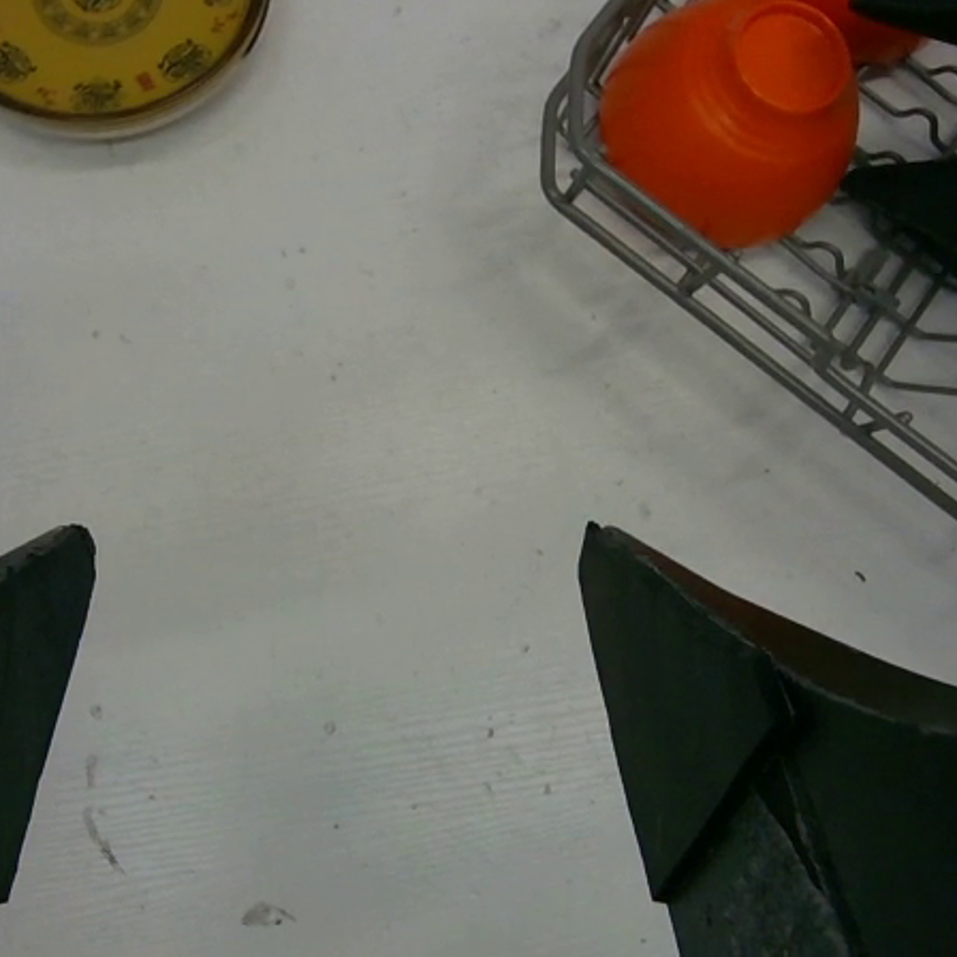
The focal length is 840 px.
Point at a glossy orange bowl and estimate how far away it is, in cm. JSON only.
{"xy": [729, 114], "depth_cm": 32.1}
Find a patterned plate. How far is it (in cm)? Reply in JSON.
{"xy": [97, 33], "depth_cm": 35.5}
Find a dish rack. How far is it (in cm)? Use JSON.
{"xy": [913, 364], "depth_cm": 37.4}
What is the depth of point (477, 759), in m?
0.334
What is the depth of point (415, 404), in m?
0.356
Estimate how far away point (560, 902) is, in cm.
32.7
